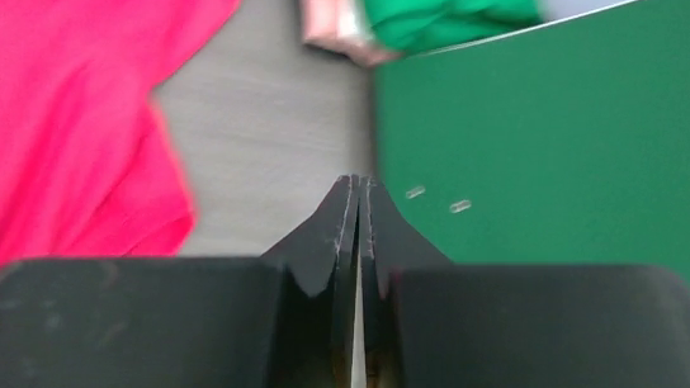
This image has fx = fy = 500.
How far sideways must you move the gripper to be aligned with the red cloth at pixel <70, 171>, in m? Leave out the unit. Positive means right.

-0.178

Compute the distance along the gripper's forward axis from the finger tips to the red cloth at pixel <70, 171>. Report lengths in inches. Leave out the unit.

3.5

